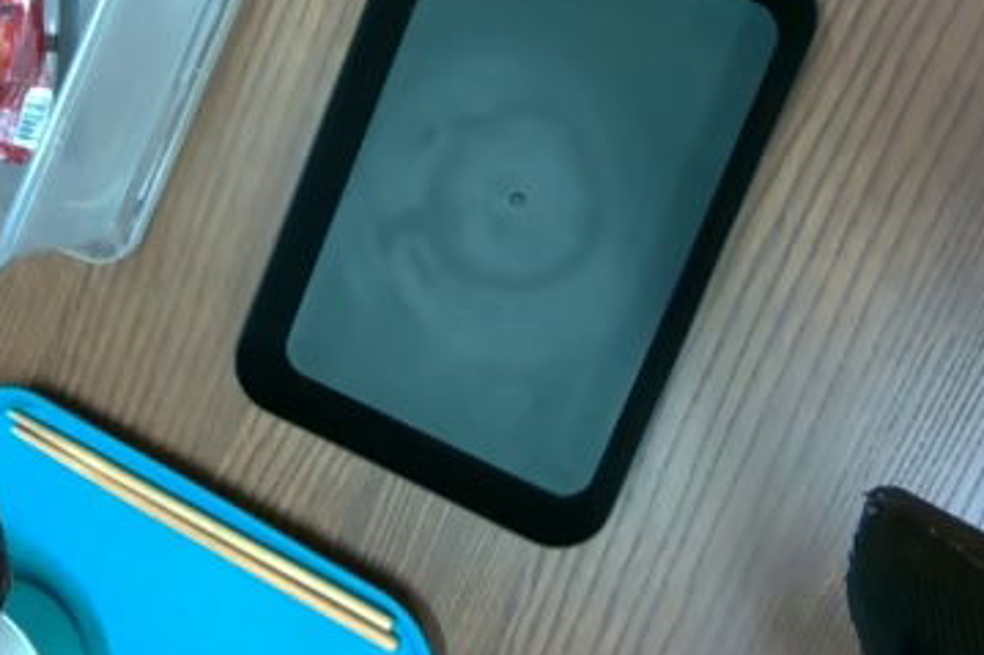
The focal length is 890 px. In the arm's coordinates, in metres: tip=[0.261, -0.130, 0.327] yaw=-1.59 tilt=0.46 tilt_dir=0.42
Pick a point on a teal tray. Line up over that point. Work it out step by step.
Teal tray: pixel (195, 634)
Spot straight below the gripper: (575, 272)
Error right in the image ≈ -0.198 m
Error up in the image ≈ -0.198 m
Image right, in the arm's axes = (cos(yaw), sin(yaw)) = (cos(-1.59), sin(-1.59)) = (-0.019, -1.000)
Image up, in the arm's axes = (-sin(yaw), cos(yaw)) = (1.000, -0.019)
Move = error right × image right + error up × image up = -0.198 × (-0.019, -1.000) + (-0.198) × (1.000, -0.019) = (-0.194, 0.202) m
Goal = tip + move = (0.261, -0.130) + (-0.194, 0.202) = (0.067, 0.072) m
Length of the move = √((-0.194)² + 0.202²) = 0.280 m
Lined up before the move (within 0.02 m)? 0.280 ≥ 0.02, so no
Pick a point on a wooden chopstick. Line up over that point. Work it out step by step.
Wooden chopstick: pixel (239, 549)
Spot straight below the gripper: (575, 272)
Error right in the image ≈ -0.170 m
Error up in the image ≈ -0.147 m
Image right, in the arm's axes = (cos(yaw), sin(yaw)) = (cos(-1.59), sin(-1.59)) = (-0.019, -1.000)
Image up, in the arm's axes = (-sin(yaw), cos(yaw)) = (1.000, -0.019)
Move = error right × image right + error up × image up = -0.170 × (-0.019, -1.000) + (-0.147) × (1.000, -0.019) = (-0.144, 0.173) m
Goal = tip + move = (0.261, -0.130) + (-0.144, 0.173) = (0.117, 0.043) m
Length of the move = √((-0.144)² + 0.173²) = 0.225 m
Lined up before the move (within 0.02 m)? 0.225 ≥ 0.02, so no
